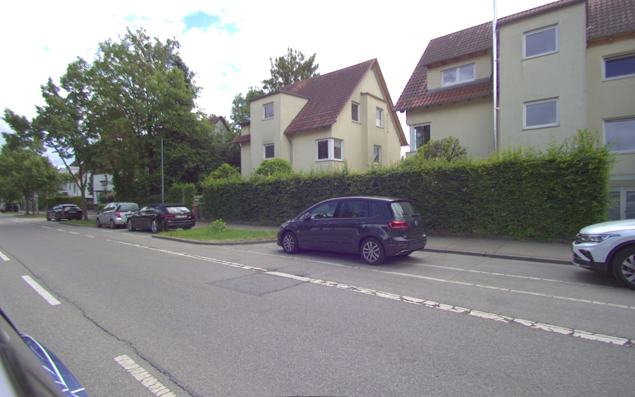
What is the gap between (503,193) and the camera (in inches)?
406

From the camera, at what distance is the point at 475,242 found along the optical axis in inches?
390

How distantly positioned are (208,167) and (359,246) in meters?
21.9

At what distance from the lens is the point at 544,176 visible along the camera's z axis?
977 centimetres

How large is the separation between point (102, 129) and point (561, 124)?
1119 inches

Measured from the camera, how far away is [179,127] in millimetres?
26872

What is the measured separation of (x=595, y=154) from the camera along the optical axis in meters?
8.84

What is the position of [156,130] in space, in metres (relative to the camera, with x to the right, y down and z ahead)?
(-12.61, -5.29, 26.74)

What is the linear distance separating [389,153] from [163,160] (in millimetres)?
18236

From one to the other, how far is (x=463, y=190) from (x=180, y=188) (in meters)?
19.2

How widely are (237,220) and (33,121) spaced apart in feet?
59.4

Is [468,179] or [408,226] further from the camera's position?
[468,179]

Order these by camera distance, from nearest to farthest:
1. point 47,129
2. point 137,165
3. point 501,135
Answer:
point 501,135
point 47,129
point 137,165

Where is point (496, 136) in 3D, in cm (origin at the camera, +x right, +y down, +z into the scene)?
(825, -264, 1478)

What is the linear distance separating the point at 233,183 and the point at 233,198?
852 millimetres

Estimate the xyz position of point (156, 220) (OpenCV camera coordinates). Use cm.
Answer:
(-753, 109, 1592)

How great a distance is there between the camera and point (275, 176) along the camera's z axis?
17.3 metres

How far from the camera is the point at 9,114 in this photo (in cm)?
2232

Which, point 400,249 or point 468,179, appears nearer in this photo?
point 400,249

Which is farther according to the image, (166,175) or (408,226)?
(166,175)

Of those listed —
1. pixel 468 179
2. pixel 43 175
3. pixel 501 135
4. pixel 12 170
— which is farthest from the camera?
pixel 12 170

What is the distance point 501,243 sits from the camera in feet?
31.5

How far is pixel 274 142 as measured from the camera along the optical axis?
74.4ft
